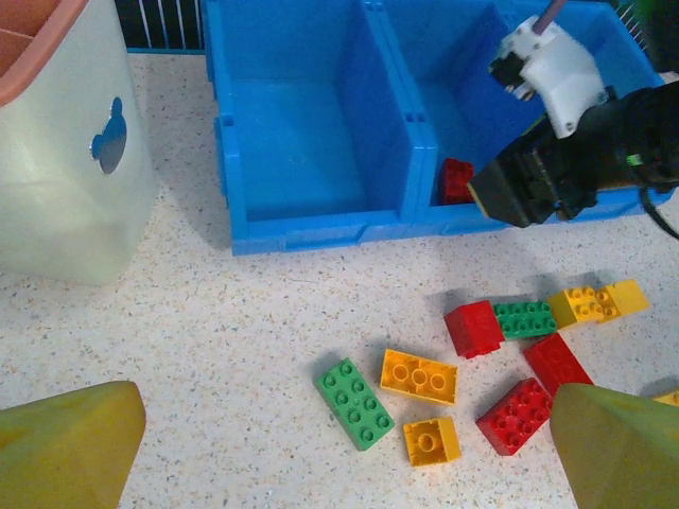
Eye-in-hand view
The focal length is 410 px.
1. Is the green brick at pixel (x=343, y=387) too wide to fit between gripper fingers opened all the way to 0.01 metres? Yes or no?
Yes
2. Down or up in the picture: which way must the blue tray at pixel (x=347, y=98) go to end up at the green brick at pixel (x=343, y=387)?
Down
